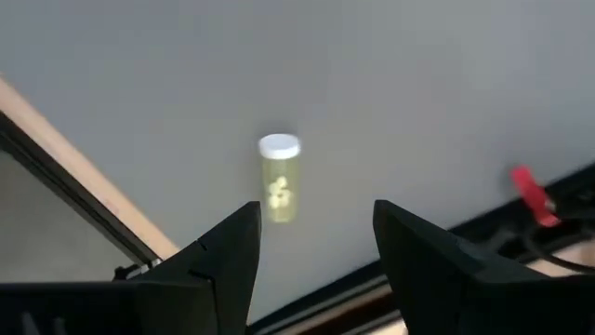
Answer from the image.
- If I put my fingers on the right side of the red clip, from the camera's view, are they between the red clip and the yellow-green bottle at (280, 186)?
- no
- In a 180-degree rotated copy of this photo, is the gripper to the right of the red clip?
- yes
